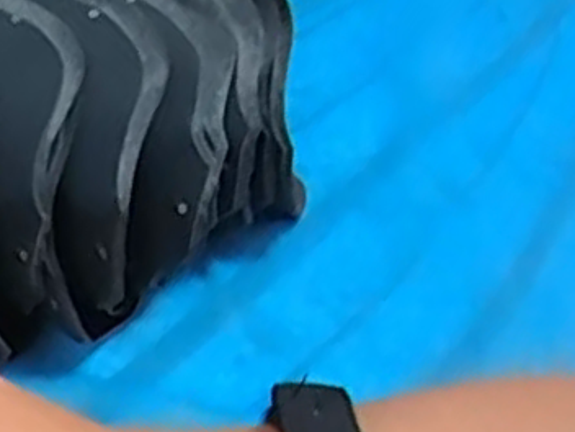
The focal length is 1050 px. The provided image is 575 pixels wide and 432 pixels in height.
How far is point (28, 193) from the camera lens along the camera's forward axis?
331 mm

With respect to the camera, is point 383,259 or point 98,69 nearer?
point 98,69

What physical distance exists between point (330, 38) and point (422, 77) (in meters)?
0.082

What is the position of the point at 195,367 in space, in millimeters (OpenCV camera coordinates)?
(-34, 56, 392)

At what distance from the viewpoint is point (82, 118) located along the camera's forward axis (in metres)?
0.353

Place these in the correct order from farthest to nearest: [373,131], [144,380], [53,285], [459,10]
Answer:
[459,10]
[373,131]
[144,380]
[53,285]

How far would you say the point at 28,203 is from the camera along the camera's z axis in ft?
1.085

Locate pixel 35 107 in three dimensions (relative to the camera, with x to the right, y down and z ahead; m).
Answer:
(-0.085, -0.036, 0.346)

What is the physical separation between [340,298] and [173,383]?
0.098 m

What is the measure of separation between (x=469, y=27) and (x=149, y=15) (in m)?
0.436

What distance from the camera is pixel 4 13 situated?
15.51 inches

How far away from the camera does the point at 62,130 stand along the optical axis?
1.132 feet

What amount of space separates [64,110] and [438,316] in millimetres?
186

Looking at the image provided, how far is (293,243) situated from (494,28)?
0.386 meters

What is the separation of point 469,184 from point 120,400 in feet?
0.821

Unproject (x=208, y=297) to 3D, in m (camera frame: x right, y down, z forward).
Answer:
(-0.033, 0.033, 0.433)

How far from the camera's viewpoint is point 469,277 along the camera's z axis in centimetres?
48.0

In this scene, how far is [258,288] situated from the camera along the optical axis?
0.447 m

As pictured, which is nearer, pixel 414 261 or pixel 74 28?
pixel 74 28

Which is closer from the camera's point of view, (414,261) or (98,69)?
(98,69)

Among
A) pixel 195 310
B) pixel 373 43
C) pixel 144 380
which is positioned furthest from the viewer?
pixel 373 43

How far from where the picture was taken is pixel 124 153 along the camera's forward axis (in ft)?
1.146

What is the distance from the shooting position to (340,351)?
425mm
